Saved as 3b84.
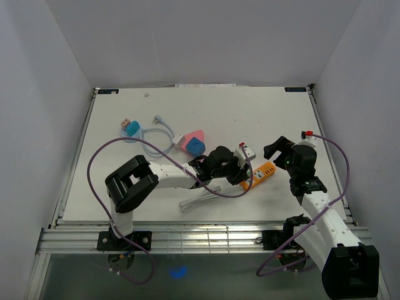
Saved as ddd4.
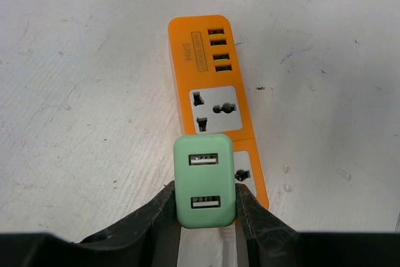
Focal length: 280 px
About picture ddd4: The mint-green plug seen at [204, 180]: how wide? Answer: 26 mm
